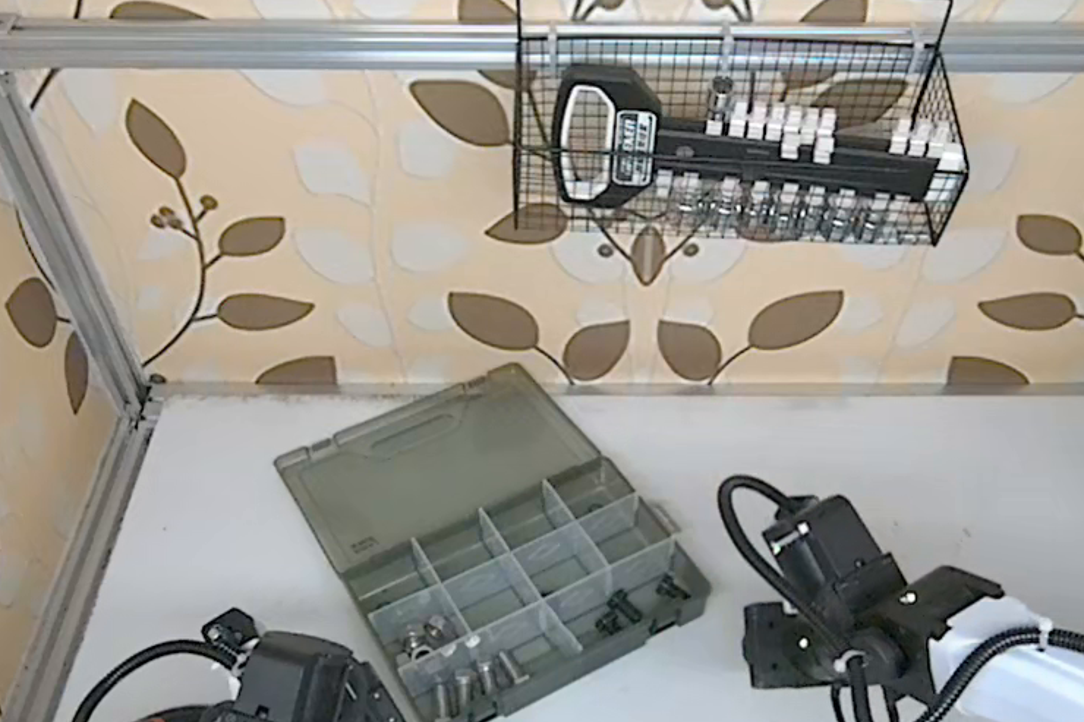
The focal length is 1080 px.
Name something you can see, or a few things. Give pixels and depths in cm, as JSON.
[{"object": "socket set with ratchet", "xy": [739, 164], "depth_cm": 85.2}]
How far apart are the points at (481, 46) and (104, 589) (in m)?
0.631
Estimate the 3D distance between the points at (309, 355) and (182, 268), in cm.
16.7
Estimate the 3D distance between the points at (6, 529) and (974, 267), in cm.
99.9
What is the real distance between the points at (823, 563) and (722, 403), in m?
0.540
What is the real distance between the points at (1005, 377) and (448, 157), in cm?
68.3
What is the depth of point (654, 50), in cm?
92.1
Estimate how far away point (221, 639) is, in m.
0.734
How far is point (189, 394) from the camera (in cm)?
123.6
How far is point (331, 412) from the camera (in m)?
1.222
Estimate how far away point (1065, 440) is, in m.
1.194
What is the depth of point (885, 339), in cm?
120.6
